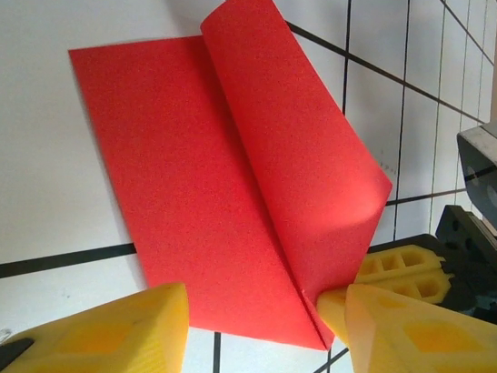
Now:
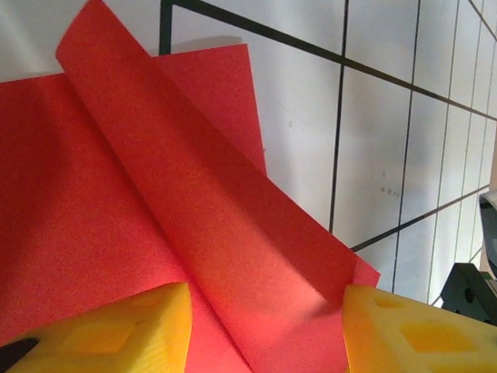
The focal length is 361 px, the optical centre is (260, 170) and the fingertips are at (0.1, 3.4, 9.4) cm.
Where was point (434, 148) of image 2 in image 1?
[427, 137]
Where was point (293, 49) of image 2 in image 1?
[308, 41]
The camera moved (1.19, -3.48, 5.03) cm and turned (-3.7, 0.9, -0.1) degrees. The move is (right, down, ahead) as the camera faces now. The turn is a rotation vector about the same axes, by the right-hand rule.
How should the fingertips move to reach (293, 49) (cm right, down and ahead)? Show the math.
Match in image 1: (308, 41)
Lens distortion: small
Without the rotation = (308, 41) rotated by (3.7, -0.9, 0.1) degrees = (304, 14)
Disparity in y = 14 − 49 = -35 px
Pixels from centre = 14 − 170 = -156 px
Depth = (focal length × move down − pixels from centre × move ahead) ÷ disparity = (361 × (-3.48) − (-156) × 5.03) ÷ (-35) = (-1256.28 − (-784.68)) ÷ (-35) = -471.6 ÷ (-35) = 13.5 cm
Right of the camera = (x − centre x) × depth ÷ focal length = (293 − 260) × 13.5 ÷ 361 = 1.2 cm
Down from the camera = (y − centre y) × depth ÷ focal length = (49 − 170) × 13.5 ÷ 361 = -4.5 cm
Offset = (right, down, depth) − fingertips = (1.2, -4.5, 13.5) − (0.1, 3.4, 9.4) = (1.1, -7.9, 4.1) cm
If I closed now, would that point be between the fingertips? no
